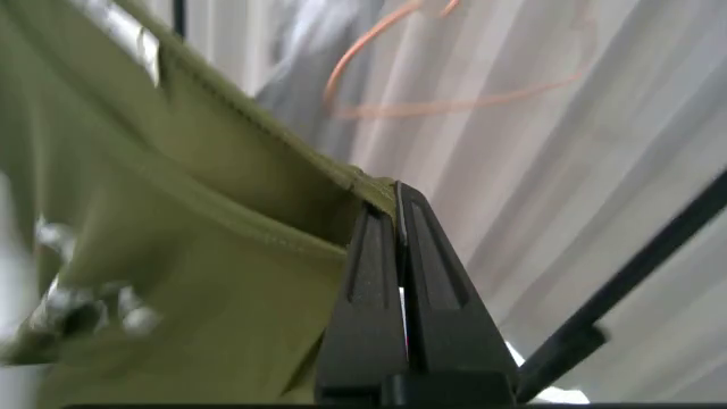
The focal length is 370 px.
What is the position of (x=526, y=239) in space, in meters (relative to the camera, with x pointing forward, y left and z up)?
(1.018, -0.453, -0.097)

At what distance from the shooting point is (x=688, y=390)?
943 millimetres

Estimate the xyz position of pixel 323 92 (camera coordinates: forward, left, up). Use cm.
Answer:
(125.1, 13.0, 37.5)

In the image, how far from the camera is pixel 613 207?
88.2 cm

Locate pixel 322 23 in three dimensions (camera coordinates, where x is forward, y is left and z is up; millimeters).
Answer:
(1152, 124, 563)

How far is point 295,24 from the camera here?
119.6 cm

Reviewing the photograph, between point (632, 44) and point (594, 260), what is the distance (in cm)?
51.9

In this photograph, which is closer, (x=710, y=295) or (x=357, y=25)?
(x=710, y=295)

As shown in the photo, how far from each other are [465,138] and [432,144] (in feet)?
0.343

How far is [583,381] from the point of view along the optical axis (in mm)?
1114

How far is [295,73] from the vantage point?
1275 mm

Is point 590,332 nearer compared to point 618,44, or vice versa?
point 590,332

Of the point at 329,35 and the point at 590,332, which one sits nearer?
the point at 590,332

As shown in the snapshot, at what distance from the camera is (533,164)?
0.941 meters

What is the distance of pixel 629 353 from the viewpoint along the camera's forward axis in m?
1.007

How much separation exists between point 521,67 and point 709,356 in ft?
2.738

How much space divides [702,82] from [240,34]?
1338 millimetres

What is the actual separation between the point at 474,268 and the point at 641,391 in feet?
1.824

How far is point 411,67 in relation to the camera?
104.5 cm

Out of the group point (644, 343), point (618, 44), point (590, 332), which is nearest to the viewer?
point (590, 332)

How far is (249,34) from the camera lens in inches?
52.29

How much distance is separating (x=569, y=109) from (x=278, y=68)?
931 millimetres

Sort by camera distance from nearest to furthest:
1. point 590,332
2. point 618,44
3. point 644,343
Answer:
point 590,332, point 618,44, point 644,343
